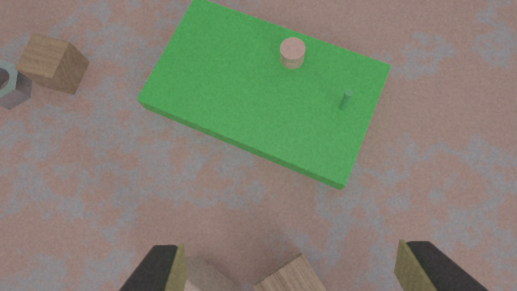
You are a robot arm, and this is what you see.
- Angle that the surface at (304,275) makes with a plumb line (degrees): 90
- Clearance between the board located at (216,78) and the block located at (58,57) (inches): 2.3
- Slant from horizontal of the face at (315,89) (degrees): 0
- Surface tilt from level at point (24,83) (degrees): 90
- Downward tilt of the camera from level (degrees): 74
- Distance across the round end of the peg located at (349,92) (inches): 0.2
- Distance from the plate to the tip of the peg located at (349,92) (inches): 1.0
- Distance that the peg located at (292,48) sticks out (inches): 0.5
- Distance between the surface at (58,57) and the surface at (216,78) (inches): 4.5
